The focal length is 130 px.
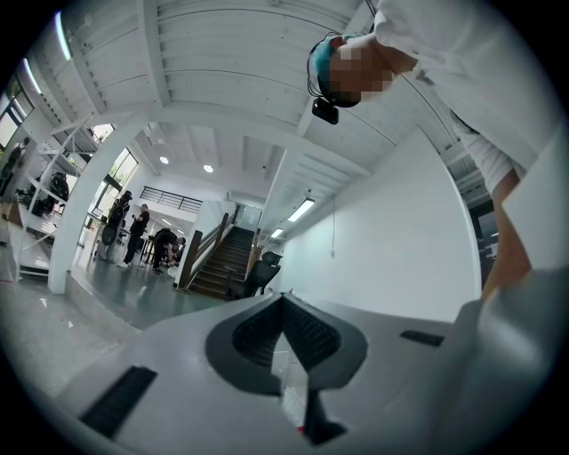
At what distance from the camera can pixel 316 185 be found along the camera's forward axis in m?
2.563

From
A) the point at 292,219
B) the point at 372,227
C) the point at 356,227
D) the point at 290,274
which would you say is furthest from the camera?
the point at 290,274

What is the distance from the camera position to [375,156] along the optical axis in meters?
1.608

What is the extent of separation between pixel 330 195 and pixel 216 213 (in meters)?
3.075

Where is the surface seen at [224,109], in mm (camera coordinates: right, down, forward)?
(-750, -1477, 1251)

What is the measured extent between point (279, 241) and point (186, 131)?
20.240ft

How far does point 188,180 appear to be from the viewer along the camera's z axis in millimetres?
5717

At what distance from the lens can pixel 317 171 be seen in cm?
222.2

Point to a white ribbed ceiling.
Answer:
(222, 53)

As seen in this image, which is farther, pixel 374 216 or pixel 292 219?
pixel 292 219

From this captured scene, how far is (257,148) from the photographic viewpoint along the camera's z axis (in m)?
4.880

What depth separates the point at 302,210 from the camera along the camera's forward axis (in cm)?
286.4

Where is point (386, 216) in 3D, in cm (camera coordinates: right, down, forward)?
(122.6, -14.9, 139.9)

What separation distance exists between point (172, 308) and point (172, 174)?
23.871ft

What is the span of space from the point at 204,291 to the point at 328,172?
10.882 ft

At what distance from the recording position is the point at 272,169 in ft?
18.946

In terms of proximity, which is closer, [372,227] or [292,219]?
[372,227]

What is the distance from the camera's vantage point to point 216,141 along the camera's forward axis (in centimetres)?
461.4
